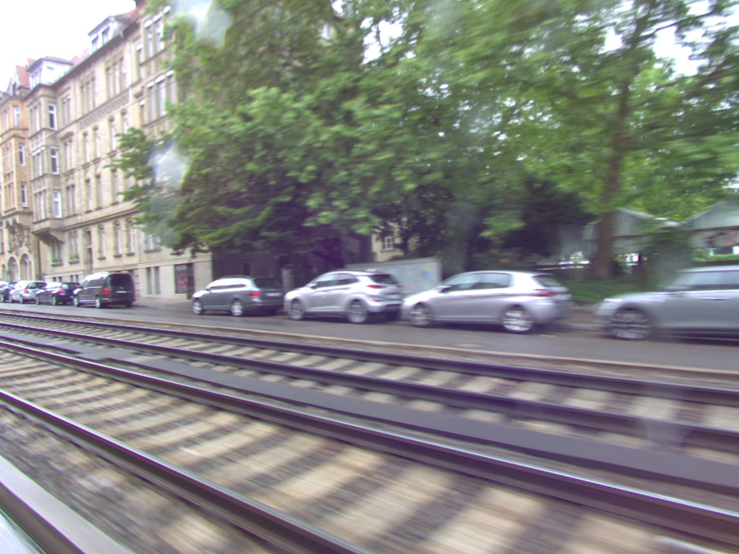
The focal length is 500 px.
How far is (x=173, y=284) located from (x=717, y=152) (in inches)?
1068

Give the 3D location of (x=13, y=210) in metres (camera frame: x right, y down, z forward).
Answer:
(-32.87, -5.95, 45.85)

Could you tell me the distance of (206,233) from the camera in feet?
63.1

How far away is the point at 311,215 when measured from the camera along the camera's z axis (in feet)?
68.2

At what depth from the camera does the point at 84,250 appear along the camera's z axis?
127 feet

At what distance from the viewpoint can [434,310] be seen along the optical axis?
506 inches

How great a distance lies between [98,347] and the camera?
9.68 metres

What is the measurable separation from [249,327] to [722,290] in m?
10.5

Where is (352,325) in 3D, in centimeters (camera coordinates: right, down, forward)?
(-47, 127, 1354)

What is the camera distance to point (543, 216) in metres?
18.4

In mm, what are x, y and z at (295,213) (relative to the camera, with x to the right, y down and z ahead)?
(-2880, -2390, 19533)

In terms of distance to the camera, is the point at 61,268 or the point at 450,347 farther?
the point at 61,268

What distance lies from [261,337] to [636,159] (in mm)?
19622

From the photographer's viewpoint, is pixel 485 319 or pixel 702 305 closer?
pixel 702 305

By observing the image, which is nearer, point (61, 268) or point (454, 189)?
point (454, 189)

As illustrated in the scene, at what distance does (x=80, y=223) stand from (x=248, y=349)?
1391 inches

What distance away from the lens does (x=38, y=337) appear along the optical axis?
11.9 metres

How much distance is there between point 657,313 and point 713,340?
38.8 inches

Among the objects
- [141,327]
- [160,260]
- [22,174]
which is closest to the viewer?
[141,327]

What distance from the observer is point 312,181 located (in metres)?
19.2

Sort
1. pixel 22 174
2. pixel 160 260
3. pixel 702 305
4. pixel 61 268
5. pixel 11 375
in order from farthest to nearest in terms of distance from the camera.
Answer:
pixel 22 174 → pixel 61 268 → pixel 160 260 → pixel 702 305 → pixel 11 375

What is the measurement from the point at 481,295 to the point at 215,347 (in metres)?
6.17

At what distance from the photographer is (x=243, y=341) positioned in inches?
408
